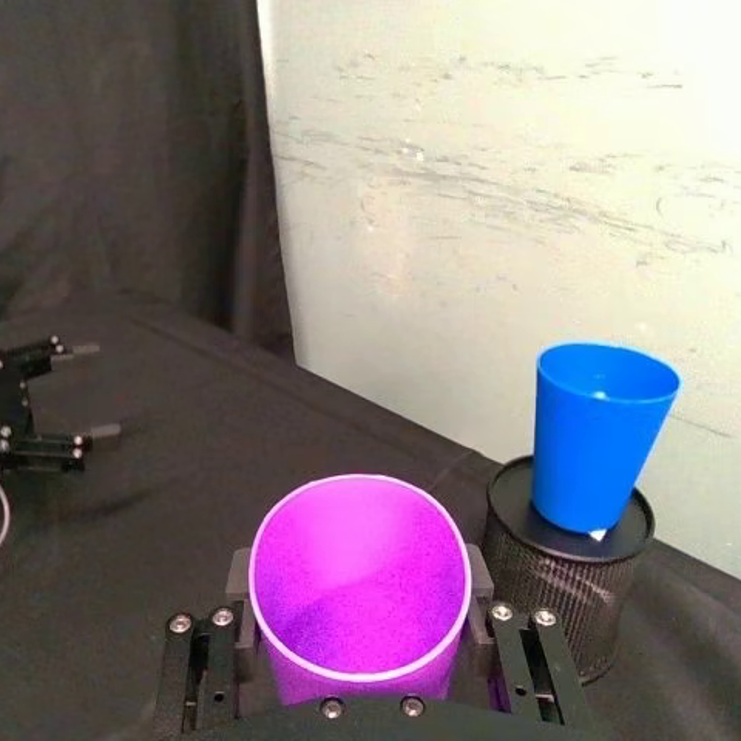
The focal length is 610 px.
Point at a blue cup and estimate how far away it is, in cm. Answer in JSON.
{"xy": [593, 409], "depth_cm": 26.6}
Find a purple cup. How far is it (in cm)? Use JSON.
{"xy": [360, 571], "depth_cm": 17.2}
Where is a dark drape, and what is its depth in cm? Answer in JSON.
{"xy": [27, 155], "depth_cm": 75.4}
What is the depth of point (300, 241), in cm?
103.7
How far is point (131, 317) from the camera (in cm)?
80.0
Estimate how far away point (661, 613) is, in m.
0.37
